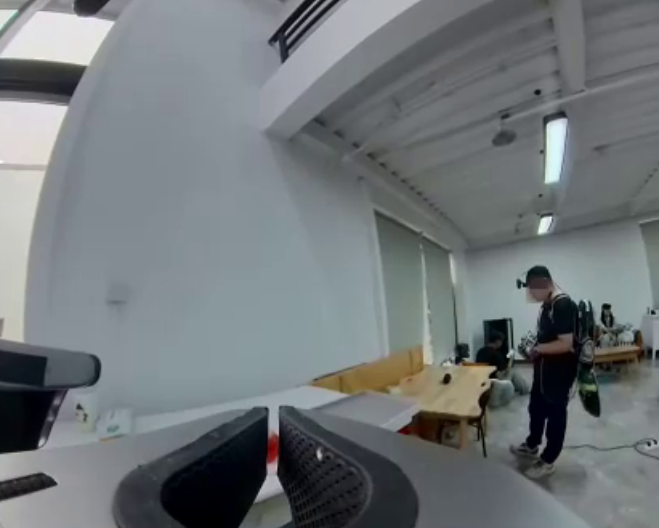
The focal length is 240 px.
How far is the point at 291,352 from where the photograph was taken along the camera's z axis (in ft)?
4.448

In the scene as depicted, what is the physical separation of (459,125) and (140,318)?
274.7cm

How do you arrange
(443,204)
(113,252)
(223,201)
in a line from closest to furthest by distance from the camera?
(113,252) < (223,201) < (443,204)

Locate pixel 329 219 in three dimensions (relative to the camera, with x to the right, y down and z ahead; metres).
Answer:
(0.005, -0.349, 1.907)

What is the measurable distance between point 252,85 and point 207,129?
0.684 metres

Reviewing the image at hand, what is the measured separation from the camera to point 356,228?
7.161 feet

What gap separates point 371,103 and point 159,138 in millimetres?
1534

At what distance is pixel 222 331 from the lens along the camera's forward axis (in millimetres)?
1061

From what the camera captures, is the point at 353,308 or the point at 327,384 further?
the point at 353,308

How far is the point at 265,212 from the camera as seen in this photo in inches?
56.38

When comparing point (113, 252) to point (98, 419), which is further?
point (113, 252)

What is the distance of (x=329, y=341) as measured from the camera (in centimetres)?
162.7

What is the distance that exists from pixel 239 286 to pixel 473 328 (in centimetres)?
538.0

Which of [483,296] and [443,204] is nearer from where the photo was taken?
[443,204]

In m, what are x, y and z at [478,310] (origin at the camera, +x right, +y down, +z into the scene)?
(3.235, 0.915, 4.982)

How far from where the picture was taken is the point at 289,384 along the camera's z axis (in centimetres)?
129.8

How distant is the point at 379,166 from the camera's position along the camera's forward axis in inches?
101.93

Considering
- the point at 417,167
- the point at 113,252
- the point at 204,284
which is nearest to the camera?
the point at 113,252

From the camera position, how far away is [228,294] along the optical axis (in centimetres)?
113.3

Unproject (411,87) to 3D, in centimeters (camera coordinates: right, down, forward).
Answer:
(64.7, -129.0, 162.9)

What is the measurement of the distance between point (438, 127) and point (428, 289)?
2.573 m

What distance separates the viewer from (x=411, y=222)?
11.715 feet

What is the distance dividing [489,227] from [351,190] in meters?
3.796
